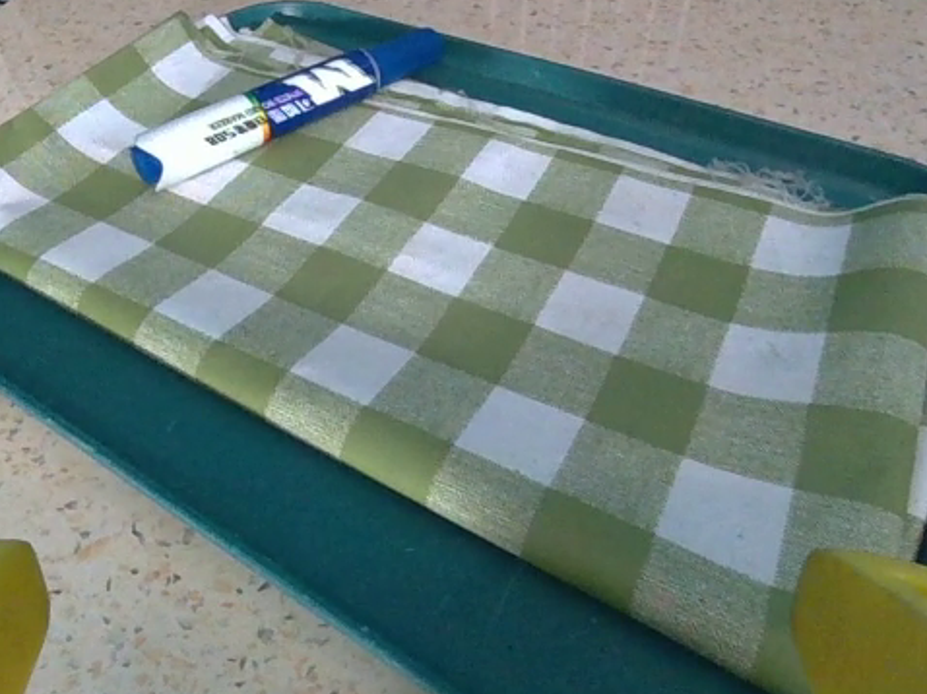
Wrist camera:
Between the folded green-and-white checked cloth located at <520, 293> and the blue-and-white marker located at <284, 105>, the end-of-arm tool is nearest to the folded green-and-white checked cloth.
The teal tray located at <367, 574> sits 0.075 meters from the gripper's fingertips.
